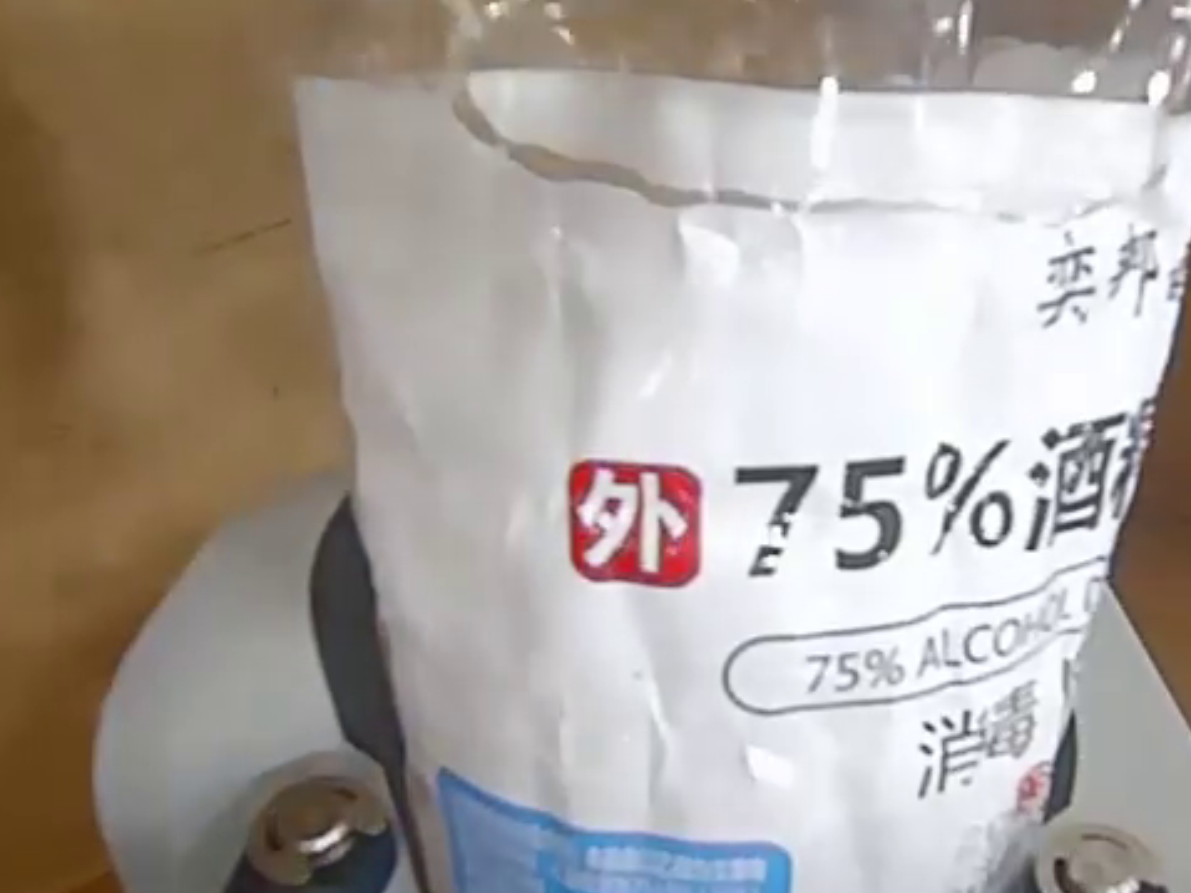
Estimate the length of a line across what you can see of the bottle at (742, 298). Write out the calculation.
Actual span ≈ 5.5 cm
Edge pixels: (326, 298), (1182, 298)
Span in the image = 1182 − 326 = 856 px
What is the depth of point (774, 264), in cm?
6.4
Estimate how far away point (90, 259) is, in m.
0.215
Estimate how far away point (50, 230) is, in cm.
20.9
